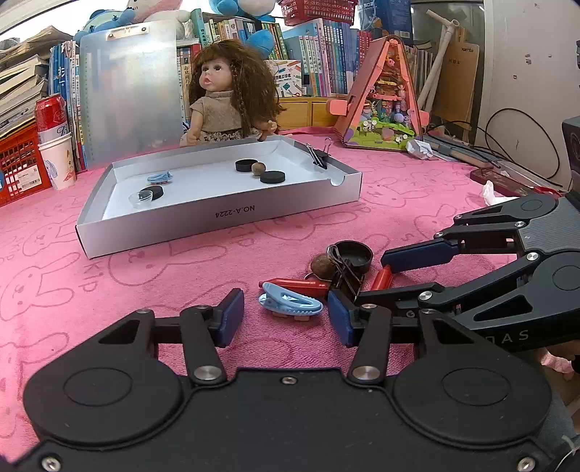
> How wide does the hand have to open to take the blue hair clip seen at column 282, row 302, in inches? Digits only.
0.6
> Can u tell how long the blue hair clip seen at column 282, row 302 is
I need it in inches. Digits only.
1.4
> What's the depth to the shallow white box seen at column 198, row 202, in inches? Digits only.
8.9
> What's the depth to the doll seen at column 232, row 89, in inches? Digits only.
18.0
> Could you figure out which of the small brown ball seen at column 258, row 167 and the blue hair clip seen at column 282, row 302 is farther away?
small brown ball
